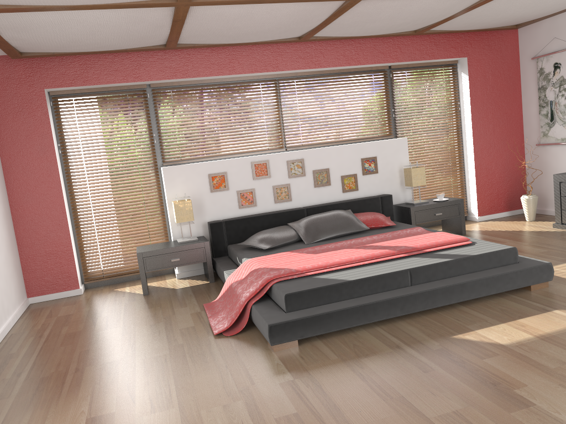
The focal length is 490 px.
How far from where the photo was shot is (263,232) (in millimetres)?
4832

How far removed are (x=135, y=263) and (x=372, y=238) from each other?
103 inches

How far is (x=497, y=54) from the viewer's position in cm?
627

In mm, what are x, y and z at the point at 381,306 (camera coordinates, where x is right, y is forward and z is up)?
(644, 3216, -622)

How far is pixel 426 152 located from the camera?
6.31 meters

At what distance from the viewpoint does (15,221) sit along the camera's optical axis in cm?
486

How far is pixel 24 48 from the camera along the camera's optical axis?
4.30 m

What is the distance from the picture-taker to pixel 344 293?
130 inches

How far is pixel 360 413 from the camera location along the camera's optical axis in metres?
2.26

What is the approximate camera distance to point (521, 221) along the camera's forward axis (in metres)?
6.12

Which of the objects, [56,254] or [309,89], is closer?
[56,254]

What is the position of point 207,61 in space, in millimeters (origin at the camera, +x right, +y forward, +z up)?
(-808, 5248, 1619)

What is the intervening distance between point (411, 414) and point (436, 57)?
4.94 meters

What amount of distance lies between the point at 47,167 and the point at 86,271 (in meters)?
1.18

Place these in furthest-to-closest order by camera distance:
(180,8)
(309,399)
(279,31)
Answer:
(279,31) → (180,8) → (309,399)

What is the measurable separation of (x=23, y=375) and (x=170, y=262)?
1.82 metres

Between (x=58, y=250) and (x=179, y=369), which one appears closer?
(x=179, y=369)

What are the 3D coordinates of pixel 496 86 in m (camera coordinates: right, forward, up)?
(2.74, 6.31, 1.62)

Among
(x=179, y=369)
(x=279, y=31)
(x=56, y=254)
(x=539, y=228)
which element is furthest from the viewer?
(x=539, y=228)

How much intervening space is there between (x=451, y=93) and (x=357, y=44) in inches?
60.0

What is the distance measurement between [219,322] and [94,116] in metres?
2.82

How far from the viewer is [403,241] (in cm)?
410

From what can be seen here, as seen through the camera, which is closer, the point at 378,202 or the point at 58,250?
the point at 58,250
